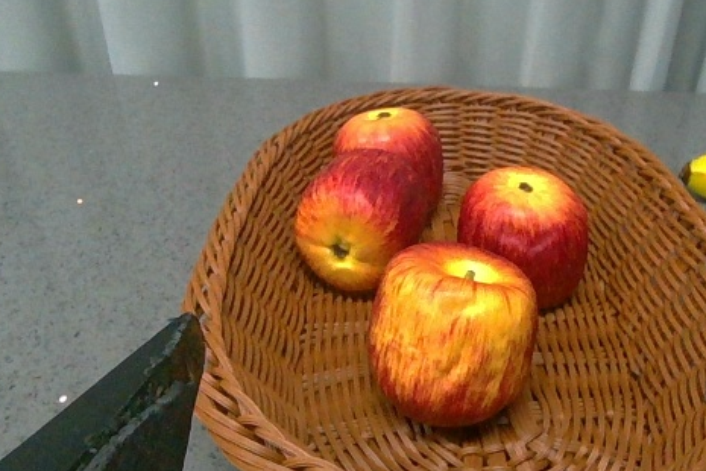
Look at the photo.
How far are the pincers' tips from the apple basket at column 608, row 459? Answer: around 17.7 cm
